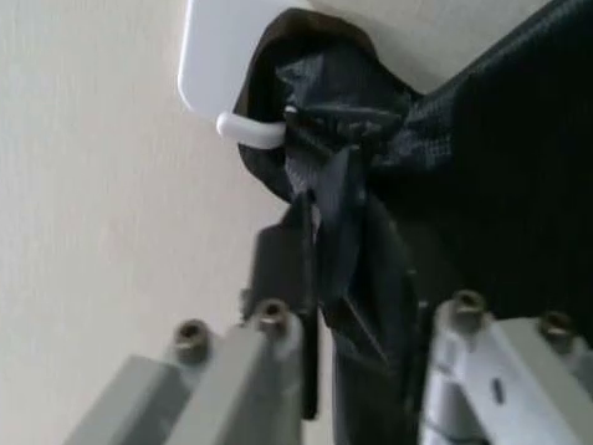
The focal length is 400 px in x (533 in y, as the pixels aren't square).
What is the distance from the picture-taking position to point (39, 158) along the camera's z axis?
0.198m

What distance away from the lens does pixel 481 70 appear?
0.382 ft

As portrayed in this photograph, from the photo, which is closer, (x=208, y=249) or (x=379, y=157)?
(x=379, y=157)

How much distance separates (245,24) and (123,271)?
142 millimetres

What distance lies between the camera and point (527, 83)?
0.379 feet

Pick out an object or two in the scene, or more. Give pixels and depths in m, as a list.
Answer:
- hook [224,41]: 0.149 m
- garbage bag [548,163]: 0.123 m

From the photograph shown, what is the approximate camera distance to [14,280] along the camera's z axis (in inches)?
9.83

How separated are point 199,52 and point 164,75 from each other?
0.080 feet

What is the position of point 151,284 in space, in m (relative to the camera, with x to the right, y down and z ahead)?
(-0.085, 0.027, 0.234)

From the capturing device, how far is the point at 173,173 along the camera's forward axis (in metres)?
0.193

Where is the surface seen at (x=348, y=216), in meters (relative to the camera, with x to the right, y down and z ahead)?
(0.016, -0.001, 0.121)

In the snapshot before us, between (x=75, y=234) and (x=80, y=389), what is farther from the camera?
(x=80, y=389)

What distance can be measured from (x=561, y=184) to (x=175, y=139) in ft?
0.495

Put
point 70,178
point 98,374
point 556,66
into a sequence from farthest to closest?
point 98,374 > point 70,178 > point 556,66

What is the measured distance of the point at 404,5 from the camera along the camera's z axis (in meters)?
0.142

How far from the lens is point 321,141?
125mm

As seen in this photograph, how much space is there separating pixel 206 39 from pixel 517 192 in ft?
0.377

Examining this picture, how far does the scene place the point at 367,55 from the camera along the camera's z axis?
0.416ft
